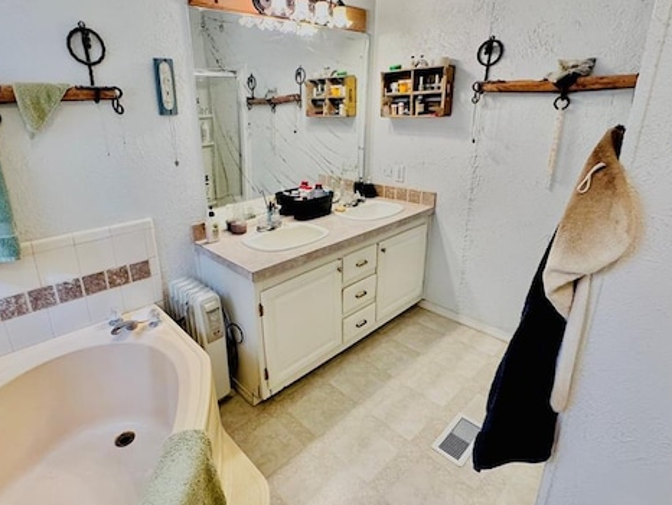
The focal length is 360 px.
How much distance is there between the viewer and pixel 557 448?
1131mm

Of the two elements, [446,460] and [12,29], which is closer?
[12,29]

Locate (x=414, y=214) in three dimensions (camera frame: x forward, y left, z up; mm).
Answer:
(2452, -497, 262)

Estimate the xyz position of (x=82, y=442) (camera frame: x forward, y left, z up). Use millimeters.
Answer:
(1583, 1148, -852)

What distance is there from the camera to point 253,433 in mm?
1829

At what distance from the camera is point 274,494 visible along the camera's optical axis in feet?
5.16

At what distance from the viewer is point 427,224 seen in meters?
2.66

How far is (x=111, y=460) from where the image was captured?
1.53 m

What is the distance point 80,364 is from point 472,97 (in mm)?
2521

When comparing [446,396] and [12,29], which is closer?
[12,29]

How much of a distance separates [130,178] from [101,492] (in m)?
1.33

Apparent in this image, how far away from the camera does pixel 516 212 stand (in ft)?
7.49

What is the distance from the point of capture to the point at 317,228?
217 cm

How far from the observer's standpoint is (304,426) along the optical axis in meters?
1.89

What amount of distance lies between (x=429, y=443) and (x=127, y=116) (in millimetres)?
2089

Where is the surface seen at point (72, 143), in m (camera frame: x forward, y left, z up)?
(1.42, 1.14, 0.47)

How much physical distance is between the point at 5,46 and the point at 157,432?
5.62ft

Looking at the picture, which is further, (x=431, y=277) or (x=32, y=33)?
(x=431, y=277)

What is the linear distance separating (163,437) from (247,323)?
61 cm

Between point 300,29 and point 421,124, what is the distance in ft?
3.29

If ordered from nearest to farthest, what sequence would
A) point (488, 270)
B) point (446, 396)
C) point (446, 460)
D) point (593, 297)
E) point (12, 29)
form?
point (593, 297) < point (12, 29) < point (446, 460) < point (446, 396) < point (488, 270)

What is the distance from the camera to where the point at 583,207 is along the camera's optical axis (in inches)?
35.1

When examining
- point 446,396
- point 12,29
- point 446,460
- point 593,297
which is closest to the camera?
point 593,297
